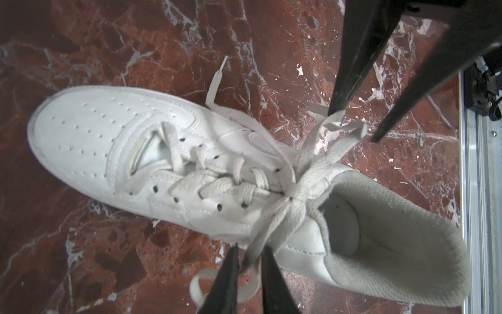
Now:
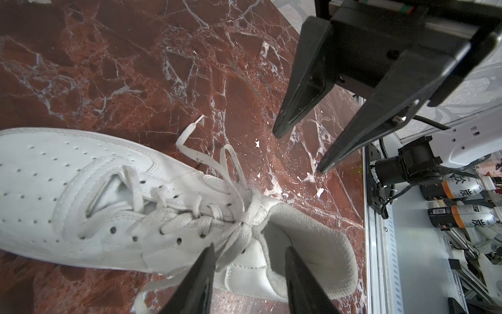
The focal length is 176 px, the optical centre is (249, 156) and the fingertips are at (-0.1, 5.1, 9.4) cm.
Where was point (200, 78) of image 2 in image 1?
[210, 6]
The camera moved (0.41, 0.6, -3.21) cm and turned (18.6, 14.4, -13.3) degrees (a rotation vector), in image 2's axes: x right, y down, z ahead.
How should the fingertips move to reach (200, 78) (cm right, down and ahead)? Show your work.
In image 1: (210, 6)
Lens distortion: small
With the camera's turn undone = (210, 6) rotated by (-18.6, -14.4, 13.3) degrees = (199, 71)
Disparity in y = 71 - 78 = -7 px, too small to triangulate
Depth by eye ≈ 26.7 cm
Right of the camera ≈ -7.5 cm
Down from the camera ≈ -11.1 cm
From the fingertips = (right, down, depth) - fingertips = (-7.5, -11.1, 26.7) - (-0.1, 5.1, 9.4) = (-7.4, -16.2, 17.3) cm
Between the fingers? no
